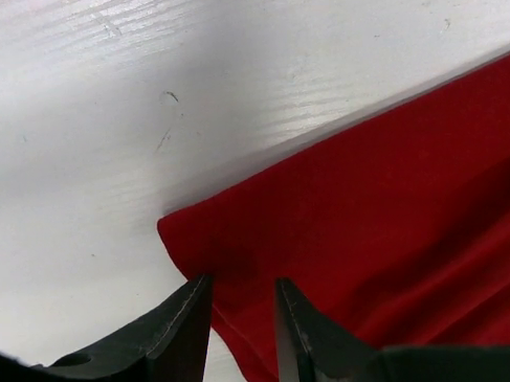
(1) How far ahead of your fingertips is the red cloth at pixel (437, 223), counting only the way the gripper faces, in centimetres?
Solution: 3.0 centimetres
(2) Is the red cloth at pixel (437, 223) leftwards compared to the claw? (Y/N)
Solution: N
